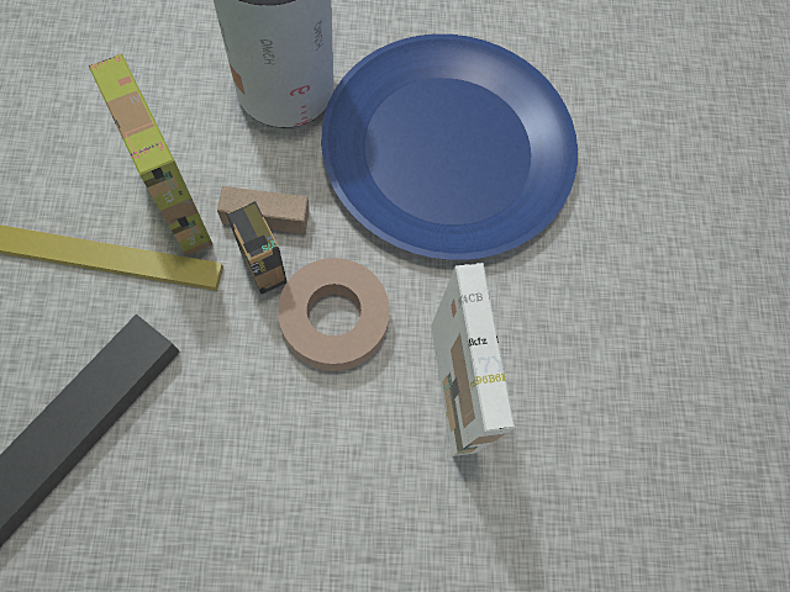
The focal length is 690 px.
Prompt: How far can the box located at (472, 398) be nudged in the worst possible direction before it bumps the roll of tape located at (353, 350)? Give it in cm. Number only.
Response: 3

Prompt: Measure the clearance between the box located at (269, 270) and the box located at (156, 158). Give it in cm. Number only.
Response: 2

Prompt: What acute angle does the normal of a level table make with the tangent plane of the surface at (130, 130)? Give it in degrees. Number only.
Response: 90

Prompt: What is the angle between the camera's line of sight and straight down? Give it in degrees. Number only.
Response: 19

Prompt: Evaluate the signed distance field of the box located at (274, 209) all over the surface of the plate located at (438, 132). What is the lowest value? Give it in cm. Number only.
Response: 2

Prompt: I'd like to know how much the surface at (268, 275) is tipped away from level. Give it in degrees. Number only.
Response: 90

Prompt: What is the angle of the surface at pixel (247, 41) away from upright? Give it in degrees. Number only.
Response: 0

